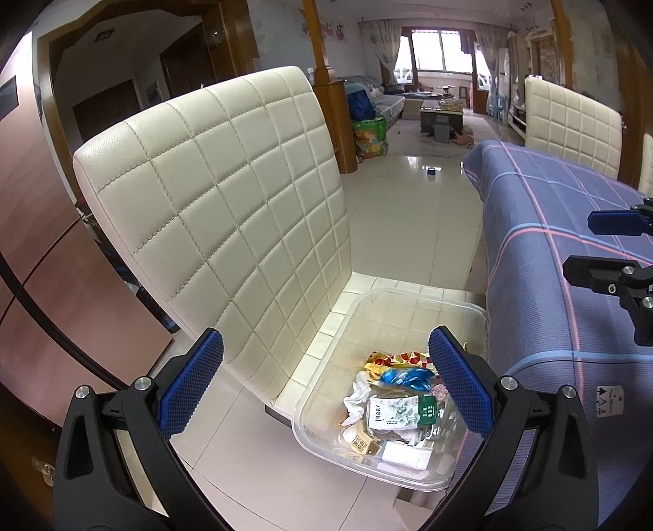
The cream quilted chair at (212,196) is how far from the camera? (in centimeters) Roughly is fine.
26
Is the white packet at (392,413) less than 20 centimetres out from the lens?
no
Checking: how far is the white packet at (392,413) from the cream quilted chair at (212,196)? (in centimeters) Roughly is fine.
38
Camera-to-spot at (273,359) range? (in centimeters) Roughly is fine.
39
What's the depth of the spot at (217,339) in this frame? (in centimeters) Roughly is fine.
10
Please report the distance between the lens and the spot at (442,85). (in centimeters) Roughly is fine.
410
